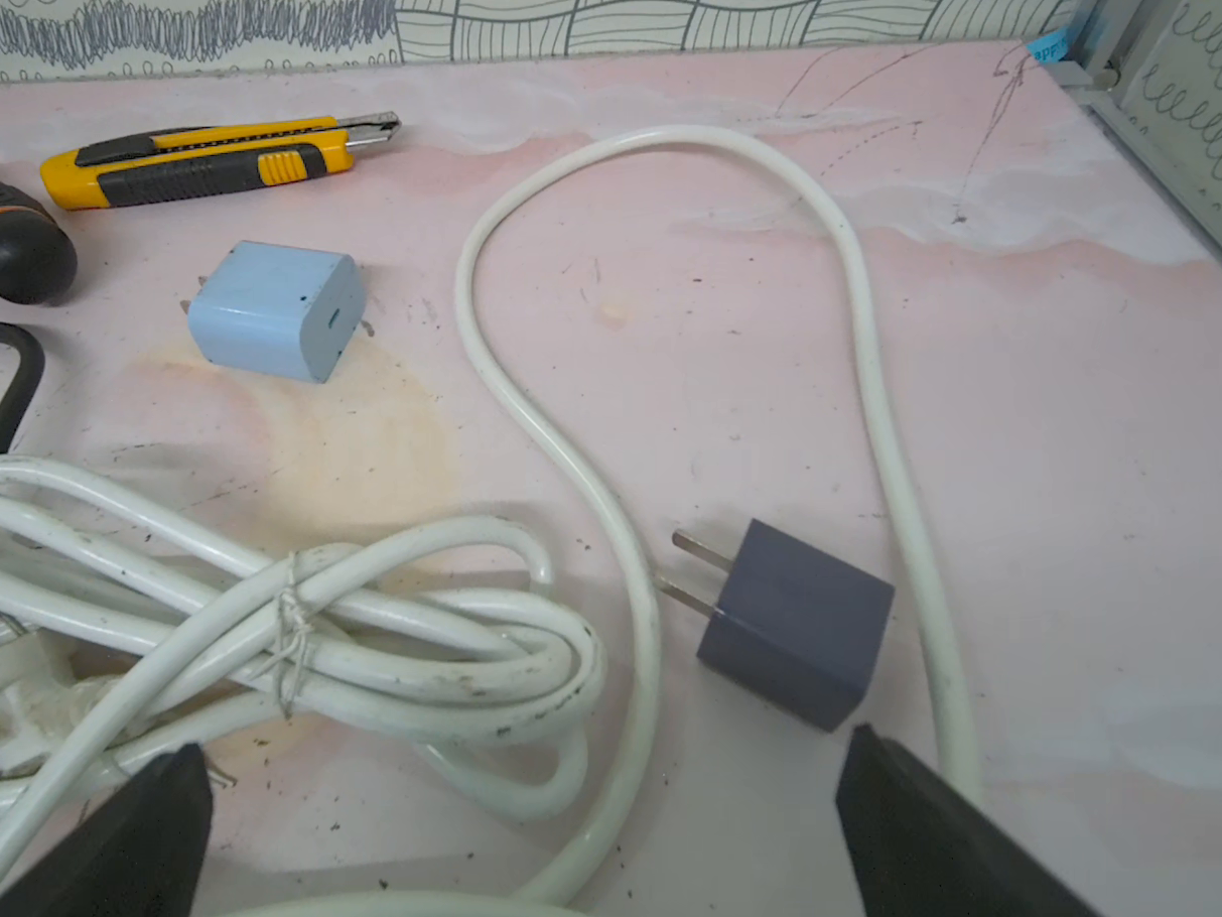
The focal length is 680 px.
[INFO] the light blue adapter seen at <275, 309> grip opening: 0.054 m
[INFO] spatial distance the light blue adapter seen at <275, 309> to the grey adapter seen at <794, 638>: 0.174 m
[INFO] depth to the light blue adapter seen at <275, 309>: 0.221 m
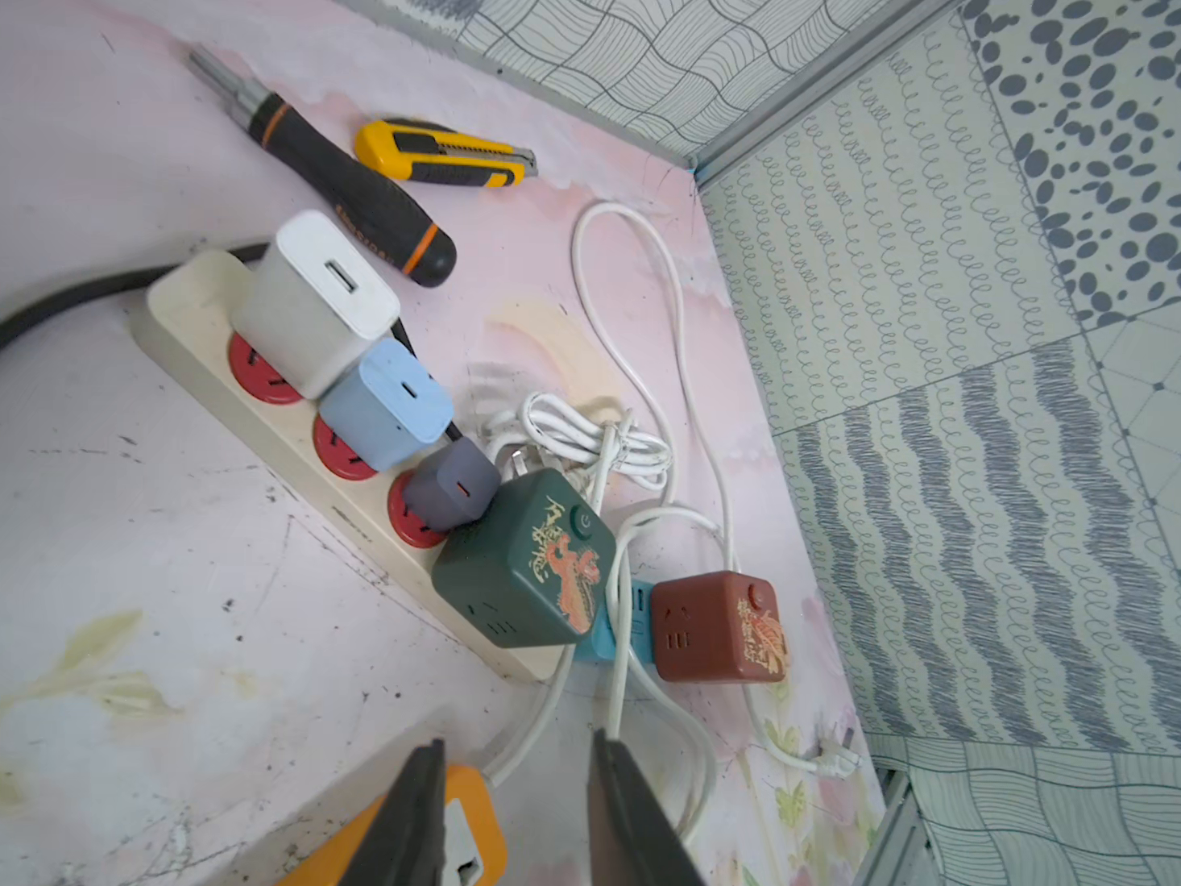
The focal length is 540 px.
[INFO] the pale blue charger seen at <386, 409> grip opening: 0.041 m
[INFO] spatial distance the dark green cube adapter seen at <527, 558> to the pale blue charger seen at <386, 409>: 0.079 m
[INFO] depth to the pale blue charger seen at <386, 409>: 0.216 m
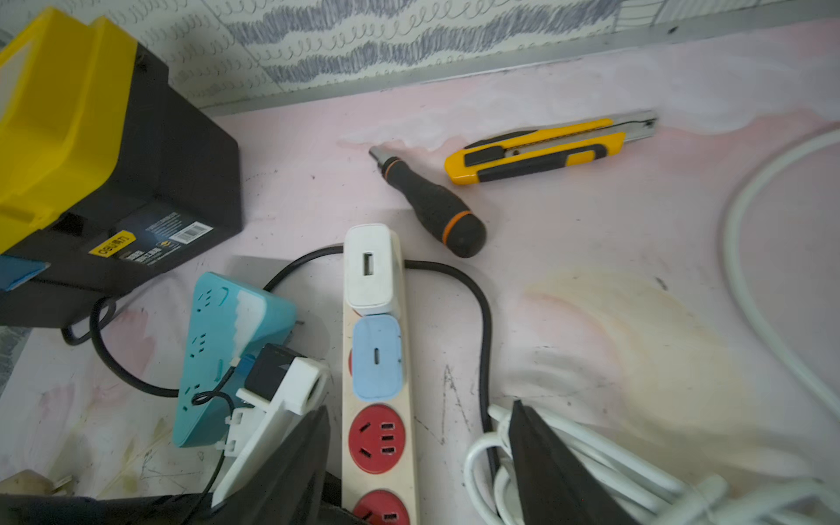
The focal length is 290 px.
[INFO] the screwdriver seen at <432, 205> grip opening: 0.029 m
[INFO] spatial distance the teal triangular strip seen at <222, 355> to the box cutter seen at <544, 151>: 0.308 m
[INFO] depth to the box cutter seen at <544, 151>: 0.231 m
